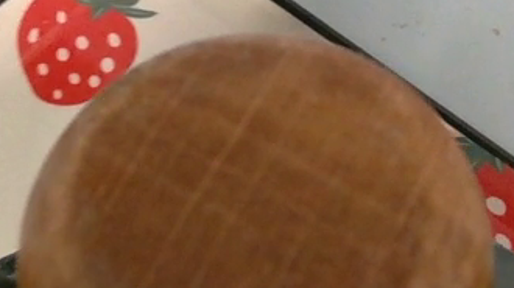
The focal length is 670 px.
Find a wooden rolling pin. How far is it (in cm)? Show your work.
Location: (253, 218)
Edges: (21, 235), (491, 235)
Span in the image = 491 - 21 = 470 px
True span: about 4.5 cm
Depth = focal length * true span / span in the image = 670 * 4.5 / 470 = 6.4 cm
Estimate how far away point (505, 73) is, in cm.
33.9
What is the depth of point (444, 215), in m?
0.063
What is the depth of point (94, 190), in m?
0.062
